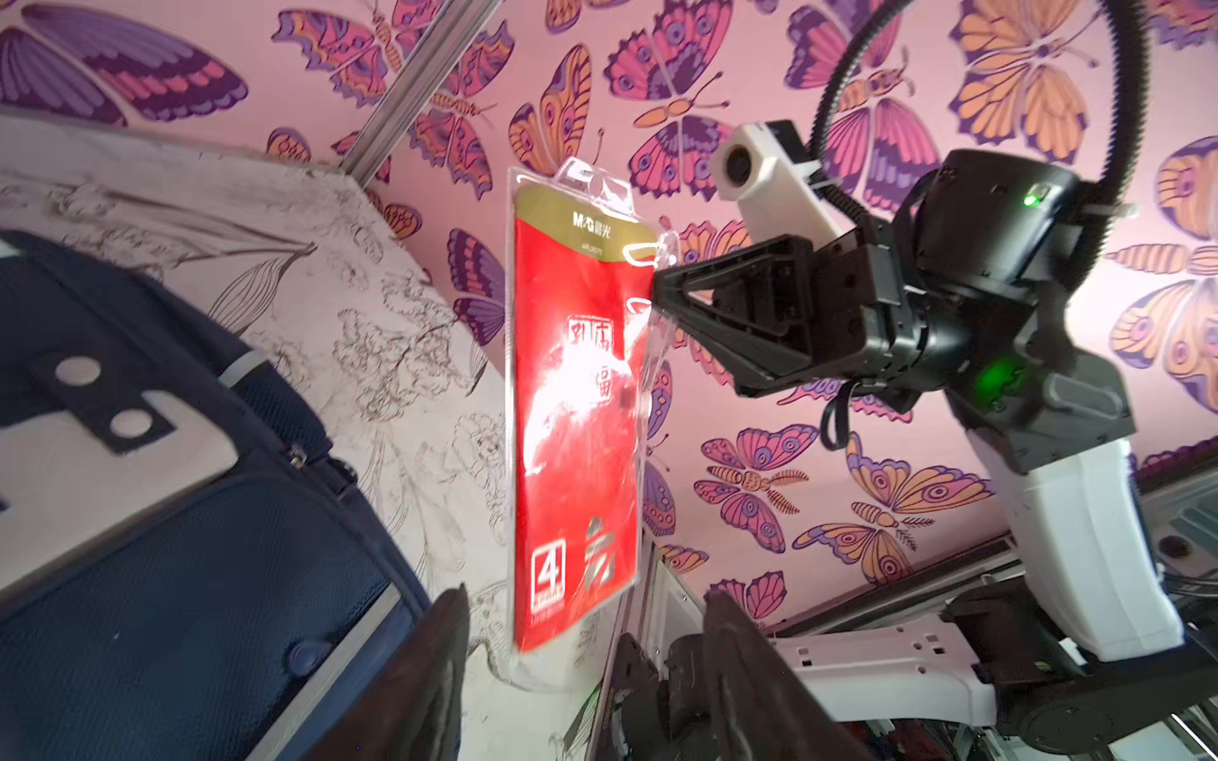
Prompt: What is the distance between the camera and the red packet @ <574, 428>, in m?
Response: Estimated at 0.177 m.

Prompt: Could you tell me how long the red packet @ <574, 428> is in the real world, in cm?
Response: 17.6 cm or so.

